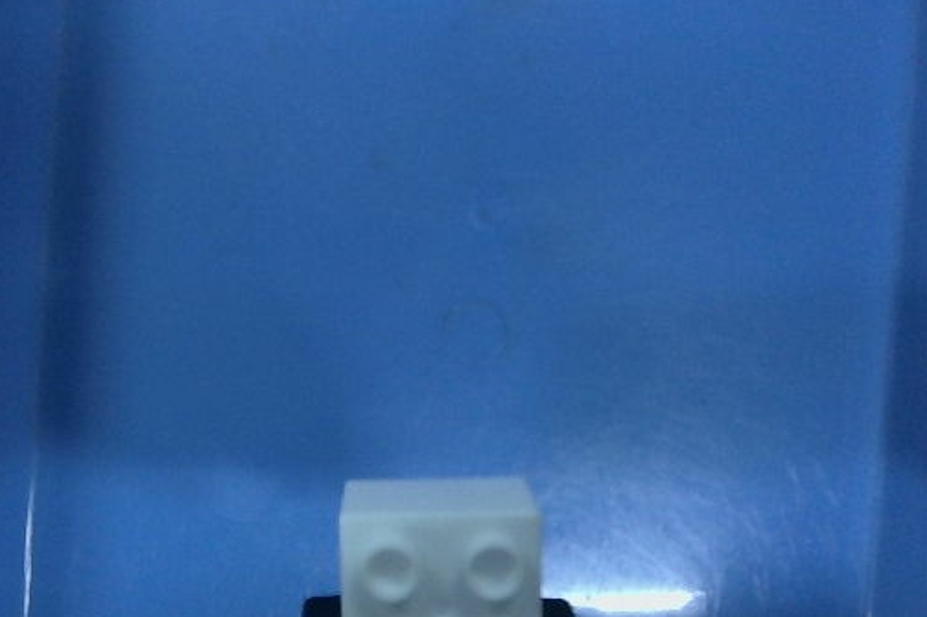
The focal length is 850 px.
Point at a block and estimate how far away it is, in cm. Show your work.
Pixel: (441, 553)
Edge pixels: (343, 591), (539, 591)
Size in the image = 539 - 343 = 196 px
Physical size ≈ 3.2 cm
Distance = focal length · physical size / size in the image = 850 · 3.2 / 196 = 13.9 cm
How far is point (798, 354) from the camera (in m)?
0.22
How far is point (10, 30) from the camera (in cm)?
19.8
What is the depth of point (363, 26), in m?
0.22
